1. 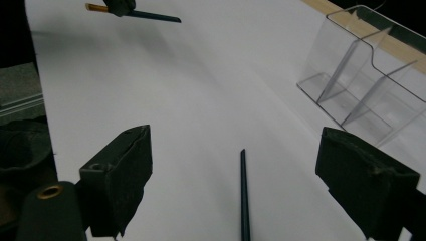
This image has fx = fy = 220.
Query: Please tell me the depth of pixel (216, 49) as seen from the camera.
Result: 35.7 cm
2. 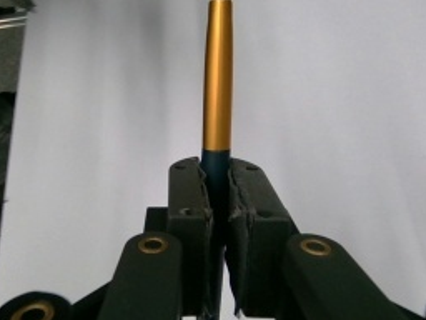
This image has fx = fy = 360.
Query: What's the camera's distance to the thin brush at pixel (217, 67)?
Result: 8.7 cm
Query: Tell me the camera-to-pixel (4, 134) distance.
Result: 34.1 cm
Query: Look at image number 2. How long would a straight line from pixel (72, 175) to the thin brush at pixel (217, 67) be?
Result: 20.7 cm
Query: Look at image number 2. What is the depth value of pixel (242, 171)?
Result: 9.4 cm
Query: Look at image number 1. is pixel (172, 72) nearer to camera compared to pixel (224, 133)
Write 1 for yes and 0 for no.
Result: 0
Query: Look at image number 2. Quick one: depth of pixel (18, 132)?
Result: 27.7 cm
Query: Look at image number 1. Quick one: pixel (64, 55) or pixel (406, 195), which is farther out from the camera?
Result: pixel (64, 55)
